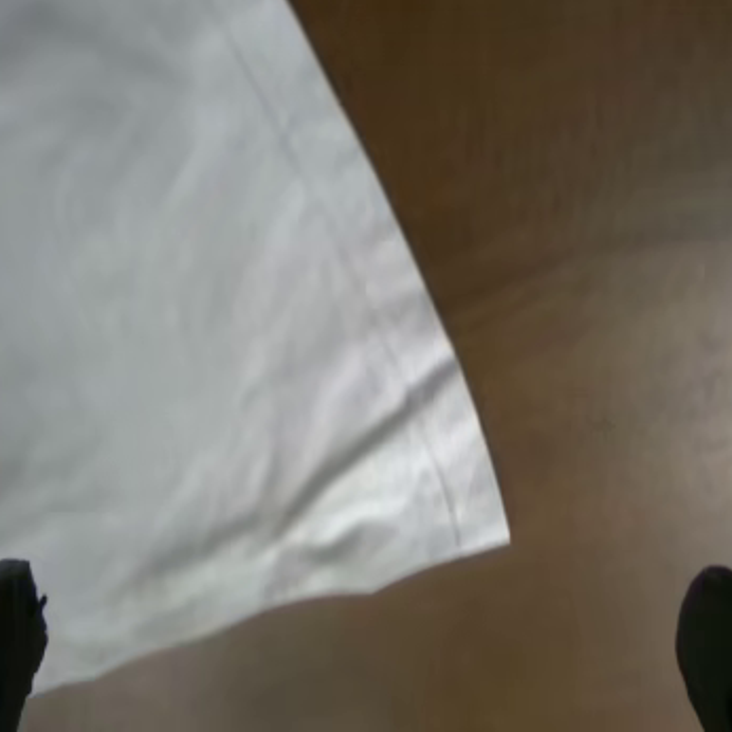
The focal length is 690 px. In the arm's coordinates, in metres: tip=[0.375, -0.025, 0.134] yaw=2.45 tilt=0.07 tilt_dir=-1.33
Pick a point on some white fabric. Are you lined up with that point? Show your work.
White fabric: pixel (72, 354)
Going straight down, the gripper lands at: (387, 291)
Gap right in the image ~ -0.111 m
Gap up in the image ~ -0.026 m
Image right, in the arm's axes = (cos(yaw), sin(yaw)) = (cos(2.45), sin(2.45)) = (-0.770, 0.638)
Image up, in the arm's axes = (-sin(yaw), cos(yaw)) = (-0.638, -0.770)
Move = gap right * image right + gap up * image up = -0.111 * (-0.770, 0.638) + (-0.026) * (-0.638, -0.770) = (0.102, -0.051) m
Target = tip + move = (0.375, -0.025) + (0.102, -0.051) = (0.477, -0.076) m
Length of the move = sqrt(0.102**2 + (-0.051)**2) = 0.114 m
Lined up (within 0.02 m)? 0.114 >= 0.02, so no
